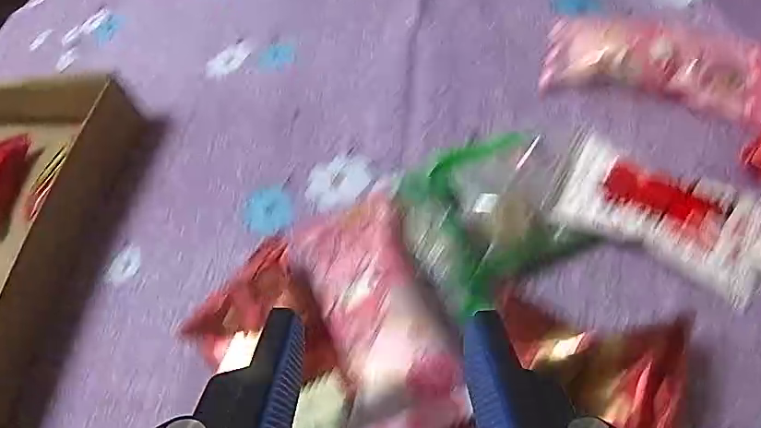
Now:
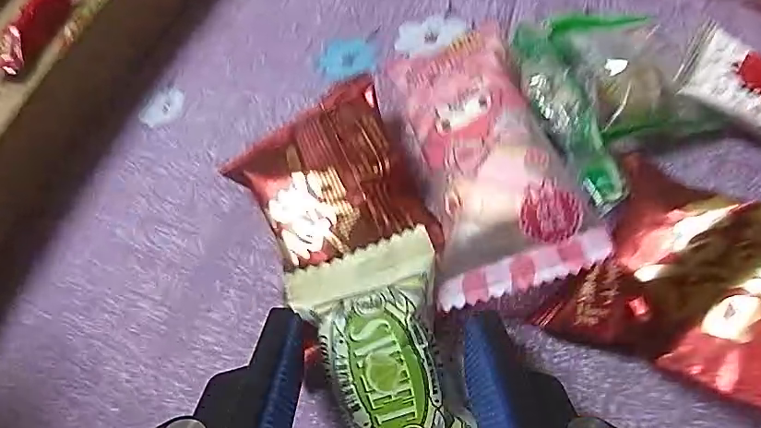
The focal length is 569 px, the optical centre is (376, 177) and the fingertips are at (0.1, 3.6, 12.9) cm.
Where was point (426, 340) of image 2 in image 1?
out of view
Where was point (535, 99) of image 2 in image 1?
[418, 254]
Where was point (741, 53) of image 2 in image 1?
[610, 160]
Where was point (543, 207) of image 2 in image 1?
[425, 371]
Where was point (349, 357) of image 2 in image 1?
out of view
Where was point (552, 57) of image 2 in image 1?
[435, 199]
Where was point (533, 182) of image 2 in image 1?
[416, 349]
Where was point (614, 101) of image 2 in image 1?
[486, 240]
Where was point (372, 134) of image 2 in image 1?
[291, 295]
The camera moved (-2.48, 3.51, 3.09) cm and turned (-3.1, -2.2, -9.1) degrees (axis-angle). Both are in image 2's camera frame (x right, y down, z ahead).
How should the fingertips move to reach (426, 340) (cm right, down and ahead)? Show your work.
Same point in image 1: out of view, so can't triangulate
Depth by eye ≈ 11.4 cm
Right of the camera = (x - centre x) * depth / focal length = (426 - 376) * 11.4 / 569 = 1.0 cm
Down from the camera = (y - centre y) * depth / focal length = (340 - 177) * 11.4 / 569 = 3.3 cm
Offset = (right, down, depth) - fingertips = (1.0, 3.3, 11.4) - (0.1, 3.6, 12.9) = (0.9, -0.3, -1.5) cm
If I closed now, would that point be between the fingertips? yes
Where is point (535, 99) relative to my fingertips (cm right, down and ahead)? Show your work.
Same point in image 1: (418, 254)
Lens distortion: small
With the camera's turn undone = (418, 254) rotated by (3.1, 2.2, 9.1) degrees = (429, 231)
Disparity in y = 231 - 99 = 132 px
Pixels from centre = 231 - 177 = 54 px
Depth = (focal length * move down - pixels from centre * move ahead) / disparity = (569 * 3.51 - 54 * 3.09) / 132 = (1997.19 - 166.86) / 132 = 1830.33 / 132 = 13.9 cm
Right of the camera = (x - centre x) * depth / focal length = (535 - 376) * 13.9 / 569 = 3.9 cm
Down from the camera = (y - centre y) * depth / focal length = (99 - 177) * 13.9 / 569 = -1.9 cm
Offset = (right, down, depth) - fingertips = (3.9, -1.9, 13.9) - (0.1, 3.6, 12.9) = (3.8, -5.5, 1.0) cm
If I closed now, would that point be between the fingertips? no
